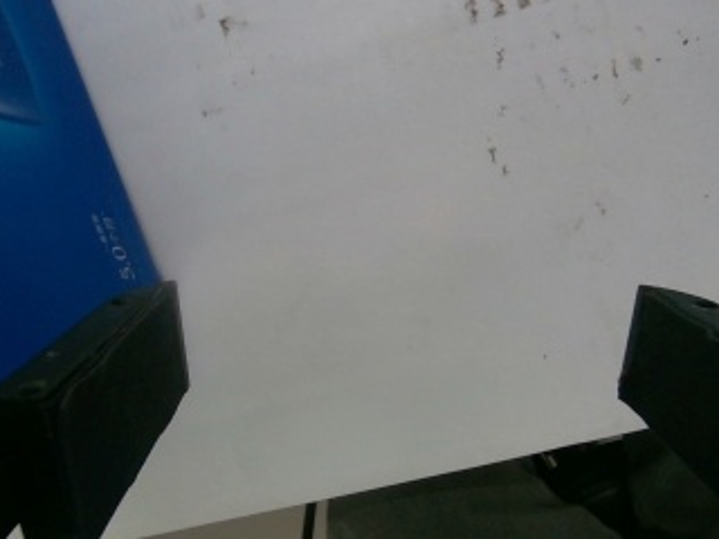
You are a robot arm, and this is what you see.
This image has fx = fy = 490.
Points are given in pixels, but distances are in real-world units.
Measure pixel (x=434, y=355) to pixel (x=304, y=209), straight line. -> 10.3cm
Say the depth of pixel (x=423, y=346). -> 26.0cm
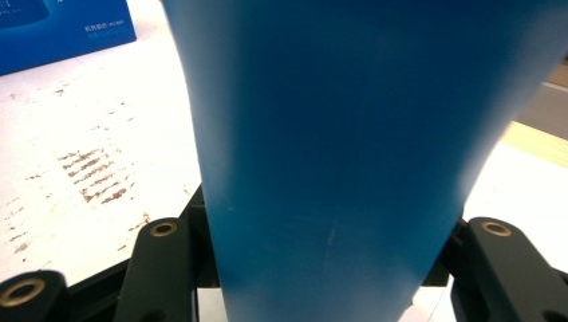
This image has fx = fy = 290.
Measure pixel (x=517, y=232) to pixel (x=344, y=78), straight line. -> 6.4cm
Say the depth of pixel (x=95, y=106). -> 28.1cm
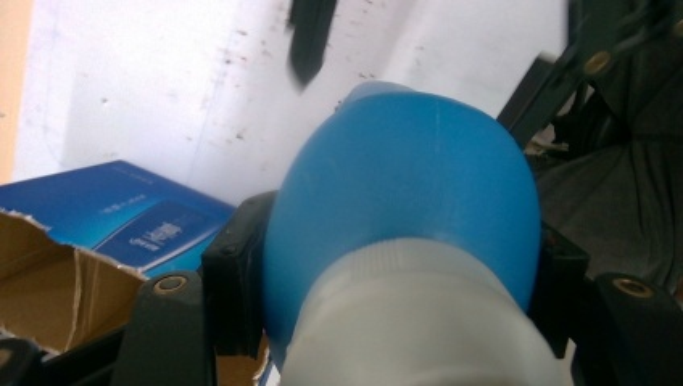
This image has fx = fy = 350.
Measure pixel (x=242, y=229) to pixel (x=92, y=280), straight line. -> 25.7cm
Say the depth of pixel (x=190, y=42). -> 35.4cm
